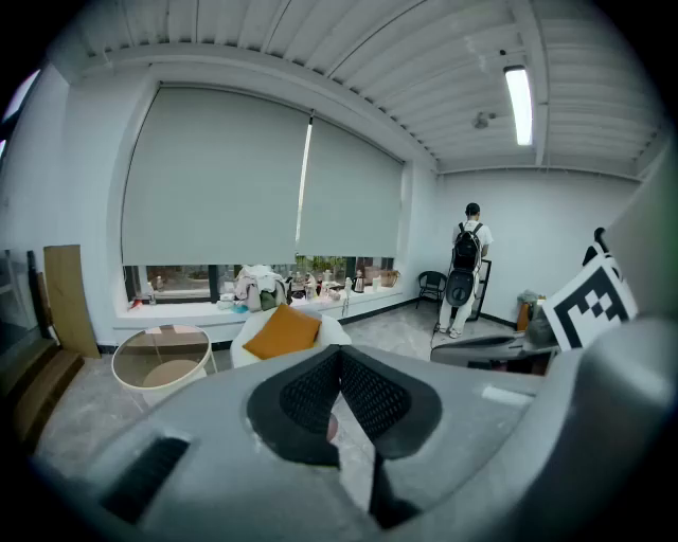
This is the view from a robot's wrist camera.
Question: checking depth order, point [371, 201] or the backpack at [465, 264] nearer the camera? Reply in plain English.
Answer: The backpack at [465, 264], I think.

Question: what's the real distance the backpack at [465, 264] to point [436, 197]
No need to be exact. Reply in plain English.
Answer: roughly 2.1 metres

Question: What's the camera's distance to point [289, 163]? No need to be exact. Reply in plain English.
Answer: It's about 1.5 metres away.

Question: Does point [264, 356] lie farther from the camera than point [343, 323]? Answer yes or no.
Answer: No.

